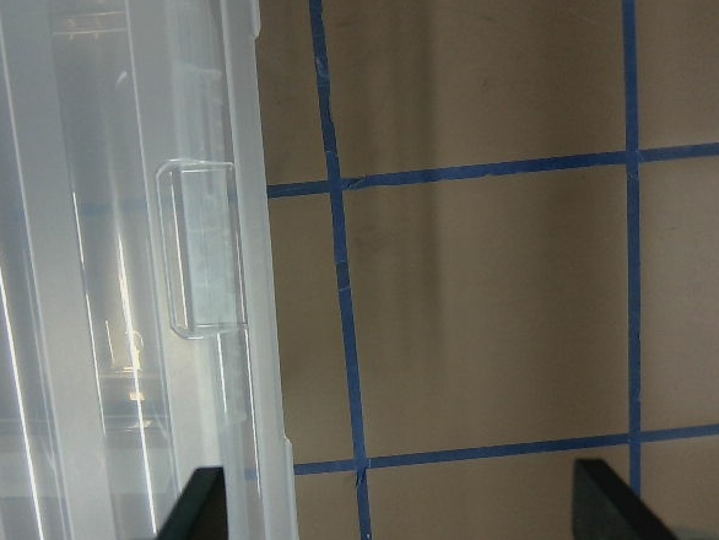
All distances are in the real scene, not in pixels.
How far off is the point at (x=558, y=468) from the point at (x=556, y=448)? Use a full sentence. The distance separating the point at (x=556, y=448) and the point at (x=558, y=468) is roughly 1.8 centimetres.
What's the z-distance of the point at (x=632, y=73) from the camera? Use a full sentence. Seen from the camera, the point at (x=632, y=73) lies at a depth of 44.4 centimetres.
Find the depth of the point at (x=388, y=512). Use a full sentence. Measured from the camera, the point at (x=388, y=512) is 49.8 centimetres away.
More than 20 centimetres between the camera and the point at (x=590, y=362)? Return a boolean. true
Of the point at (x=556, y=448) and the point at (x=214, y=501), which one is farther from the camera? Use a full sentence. Between the point at (x=214, y=501) and the point at (x=556, y=448), the one lying at greater depth is the point at (x=556, y=448).
